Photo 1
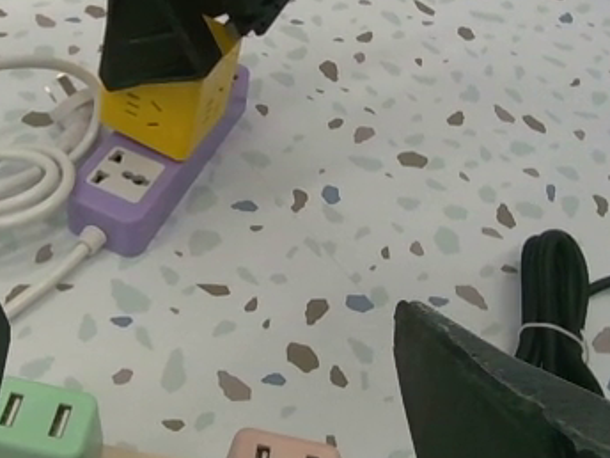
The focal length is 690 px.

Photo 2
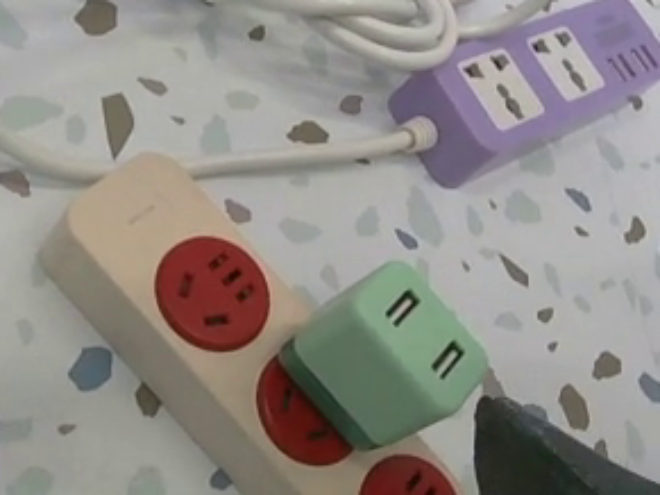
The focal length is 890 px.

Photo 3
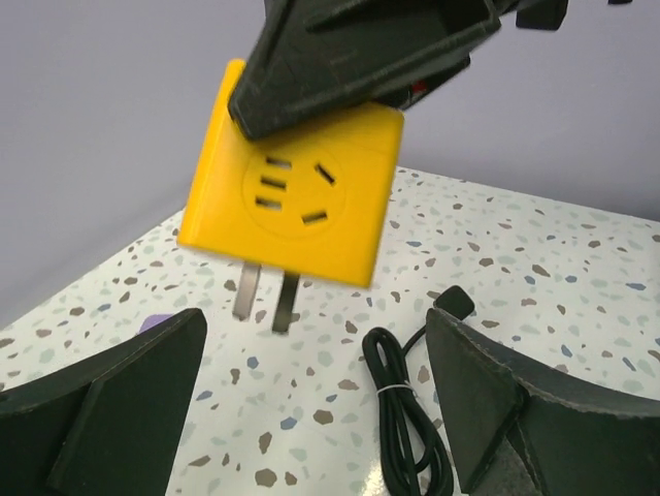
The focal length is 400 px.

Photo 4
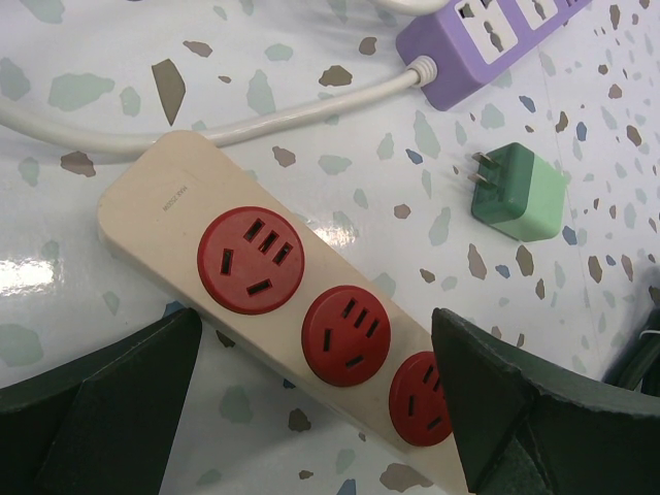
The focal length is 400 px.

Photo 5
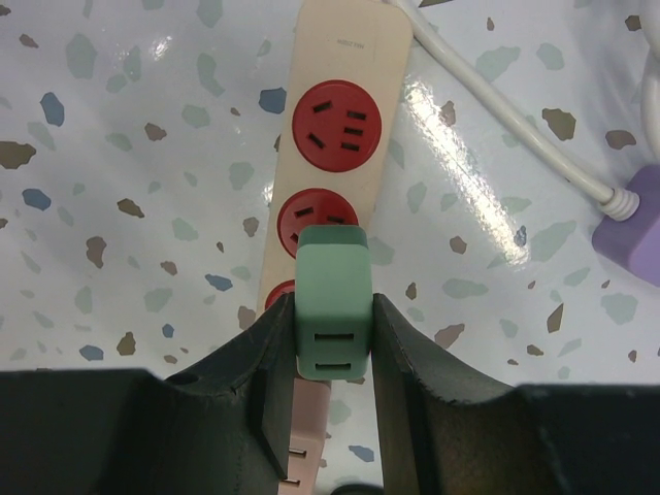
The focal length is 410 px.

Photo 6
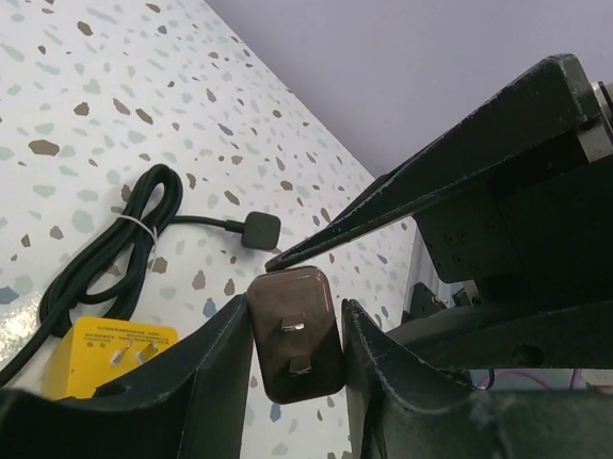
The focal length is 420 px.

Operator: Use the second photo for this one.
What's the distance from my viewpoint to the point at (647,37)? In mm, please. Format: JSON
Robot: {"answer_mm": 448}
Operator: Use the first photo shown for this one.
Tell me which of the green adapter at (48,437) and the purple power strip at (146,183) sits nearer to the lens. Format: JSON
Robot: {"answer": "green adapter"}
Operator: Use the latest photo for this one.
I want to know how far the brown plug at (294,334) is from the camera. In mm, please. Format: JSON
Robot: {"answer_mm": 130}
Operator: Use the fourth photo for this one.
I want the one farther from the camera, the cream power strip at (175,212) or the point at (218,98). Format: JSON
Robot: {"answer": "point at (218,98)"}
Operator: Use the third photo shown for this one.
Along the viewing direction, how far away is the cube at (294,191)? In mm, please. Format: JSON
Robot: {"answer_mm": 119}
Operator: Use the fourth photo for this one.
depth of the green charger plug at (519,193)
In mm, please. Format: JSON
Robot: {"answer_mm": 206}
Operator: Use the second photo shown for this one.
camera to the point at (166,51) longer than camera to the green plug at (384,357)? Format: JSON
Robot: {"answer": true}
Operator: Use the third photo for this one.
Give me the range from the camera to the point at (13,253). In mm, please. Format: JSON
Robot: {"answer_mm": 496}
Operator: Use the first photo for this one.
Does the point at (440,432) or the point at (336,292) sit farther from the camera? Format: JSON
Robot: {"answer": "point at (336,292)"}
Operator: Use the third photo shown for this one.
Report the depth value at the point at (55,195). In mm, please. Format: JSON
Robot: {"answer_mm": 519}
